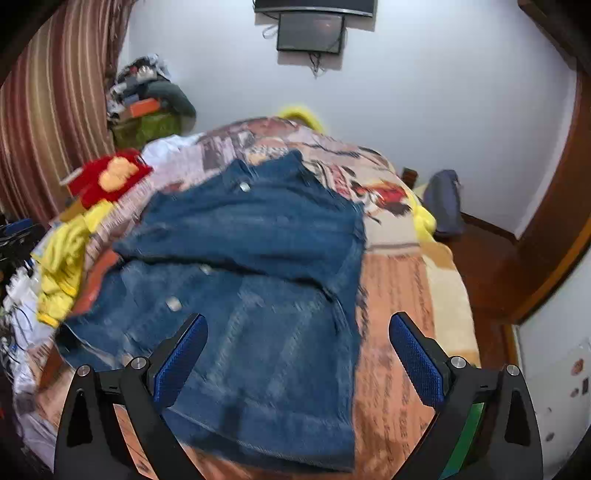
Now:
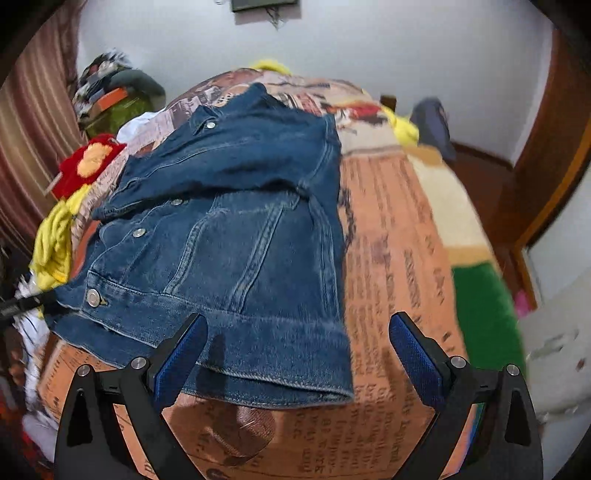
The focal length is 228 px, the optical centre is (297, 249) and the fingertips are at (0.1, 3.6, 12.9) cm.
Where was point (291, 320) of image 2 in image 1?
[317, 420]
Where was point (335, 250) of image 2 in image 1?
[352, 360]
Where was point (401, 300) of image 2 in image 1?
[395, 399]
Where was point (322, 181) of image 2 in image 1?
[347, 283]
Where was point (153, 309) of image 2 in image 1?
[199, 394]
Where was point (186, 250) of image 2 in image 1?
[226, 340]
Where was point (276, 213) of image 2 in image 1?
[305, 314]
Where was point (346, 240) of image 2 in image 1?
[359, 343]
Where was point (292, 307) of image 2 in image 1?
[317, 409]
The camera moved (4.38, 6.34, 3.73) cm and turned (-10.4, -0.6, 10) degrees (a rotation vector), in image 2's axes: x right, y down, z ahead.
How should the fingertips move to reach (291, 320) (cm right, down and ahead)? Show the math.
Same point in image 1: (317, 420)
Lens distortion: too large to triangulate
Estimated depth ≈ 14.2 cm
Right of the camera ≈ -0.4 cm
Down from the camera ≈ 4.6 cm
Offset = (right, down, depth) - fingertips = (-0.4, 4.6, 14.2) - (0.1, 3.6, 12.9) = (-0.5, 1.0, 1.3) cm
Would closing now pinch that exact spot? maybe
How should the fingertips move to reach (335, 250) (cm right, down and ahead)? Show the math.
Same point in image 1: (352, 360)
Lens distortion: too large to triangulate
Estimated depth ≈ 19.0 cm
Right of the camera = (x - centre x) · depth / focal length = (335 - 297) · 19.0 / 228 = 3.2 cm
Down from the camera = (y - centre y) · depth / focal length = (250 - 249) · 19.0 / 228 = 0.1 cm
Offset = (right, down, depth) - fingertips = (3.2, 0.1, 19.0) - (0.1, 3.6, 12.9) = (3.1, -3.5, 6.1) cm
Would closing now pinch that exact spot? no
